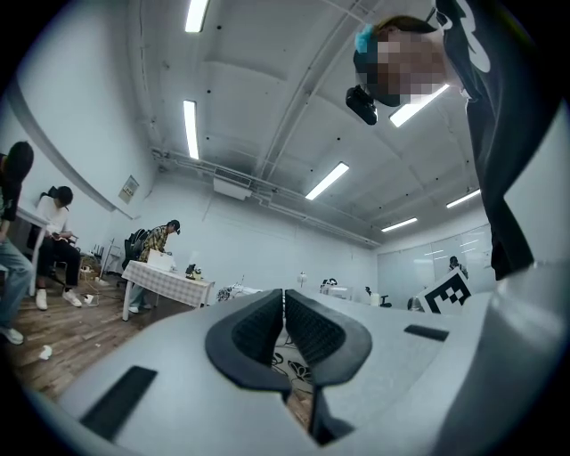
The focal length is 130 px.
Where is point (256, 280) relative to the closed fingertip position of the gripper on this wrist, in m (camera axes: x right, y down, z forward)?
(-0.668, 1.342, 3.121)

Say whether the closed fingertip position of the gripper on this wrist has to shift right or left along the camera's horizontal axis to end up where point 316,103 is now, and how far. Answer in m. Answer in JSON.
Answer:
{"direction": "right", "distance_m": 0.559}

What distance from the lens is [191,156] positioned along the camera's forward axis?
2184 mm

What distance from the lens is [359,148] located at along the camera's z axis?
7.930ft

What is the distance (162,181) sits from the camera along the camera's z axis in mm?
2900

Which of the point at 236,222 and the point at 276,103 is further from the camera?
the point at 236,222

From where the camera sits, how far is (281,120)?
2.01m

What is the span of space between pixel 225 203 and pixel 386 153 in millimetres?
4188

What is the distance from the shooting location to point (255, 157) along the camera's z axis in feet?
8.80

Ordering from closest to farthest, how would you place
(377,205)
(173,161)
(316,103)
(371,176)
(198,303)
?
(198,303) < (316,103) < (173,161) < (371,176) < (377,205)

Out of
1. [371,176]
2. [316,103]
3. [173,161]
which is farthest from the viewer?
[371,176]

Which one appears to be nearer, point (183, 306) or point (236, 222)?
point (183, 306)

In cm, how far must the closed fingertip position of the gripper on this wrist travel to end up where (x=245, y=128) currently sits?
301.2

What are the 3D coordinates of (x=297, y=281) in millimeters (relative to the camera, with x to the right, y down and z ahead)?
(395, 1600, 3600)

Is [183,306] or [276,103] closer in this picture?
[276,103]

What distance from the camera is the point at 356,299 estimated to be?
4180mm

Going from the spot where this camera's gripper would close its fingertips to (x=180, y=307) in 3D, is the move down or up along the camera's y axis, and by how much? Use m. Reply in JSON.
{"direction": "down", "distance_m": 1.569}

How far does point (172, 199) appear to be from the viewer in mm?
2920

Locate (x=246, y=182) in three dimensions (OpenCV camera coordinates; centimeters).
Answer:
(-86.7, -102.0, 303.1)

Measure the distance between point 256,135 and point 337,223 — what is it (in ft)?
12.71

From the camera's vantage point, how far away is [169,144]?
2419 millimetres

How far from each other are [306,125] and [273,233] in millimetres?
2783

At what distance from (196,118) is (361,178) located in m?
3.82

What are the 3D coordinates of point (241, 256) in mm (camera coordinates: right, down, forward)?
(-1043, 806, 3273)

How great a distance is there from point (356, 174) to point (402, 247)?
11.441 feet

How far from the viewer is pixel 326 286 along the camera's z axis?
1927 millimetres

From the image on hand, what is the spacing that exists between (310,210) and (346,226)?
169.4 centimetres
